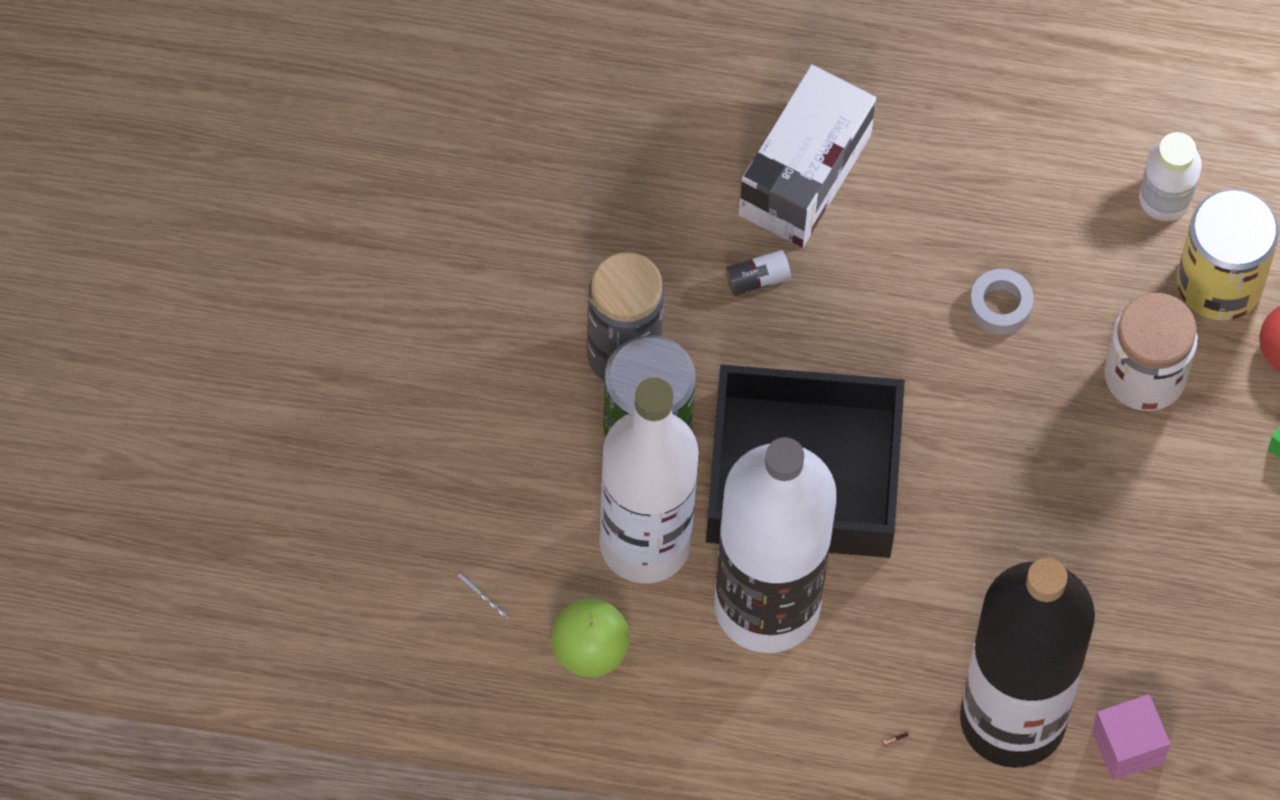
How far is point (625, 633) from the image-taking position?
4.51 metres

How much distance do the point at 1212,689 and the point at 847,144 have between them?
1.806ft

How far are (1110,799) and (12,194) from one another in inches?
41.71

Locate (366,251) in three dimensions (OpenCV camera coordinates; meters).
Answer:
(-0.231, -0.126, 4.689)

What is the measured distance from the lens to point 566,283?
15.358 ft

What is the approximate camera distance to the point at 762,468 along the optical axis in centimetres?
430.8

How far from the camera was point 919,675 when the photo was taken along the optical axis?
454.7 centimetres

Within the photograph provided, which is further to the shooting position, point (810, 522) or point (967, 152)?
point (967, 152)

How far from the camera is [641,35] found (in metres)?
4.78

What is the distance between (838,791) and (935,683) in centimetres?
12.4

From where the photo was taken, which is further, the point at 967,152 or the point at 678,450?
the point at 967,152

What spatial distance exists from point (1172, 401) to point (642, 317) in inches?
18.23

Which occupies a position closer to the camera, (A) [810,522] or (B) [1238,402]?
(A) [810,522]

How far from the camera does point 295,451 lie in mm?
4614

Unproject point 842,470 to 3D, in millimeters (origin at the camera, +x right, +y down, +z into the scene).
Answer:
(168, 59, 4615)

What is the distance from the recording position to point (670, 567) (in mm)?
4557

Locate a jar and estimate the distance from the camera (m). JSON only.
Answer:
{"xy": [622, 306], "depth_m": 4.516}

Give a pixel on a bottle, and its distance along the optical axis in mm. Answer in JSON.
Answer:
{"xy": [1170, 178], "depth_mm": 4652}

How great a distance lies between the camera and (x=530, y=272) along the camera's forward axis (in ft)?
15.37
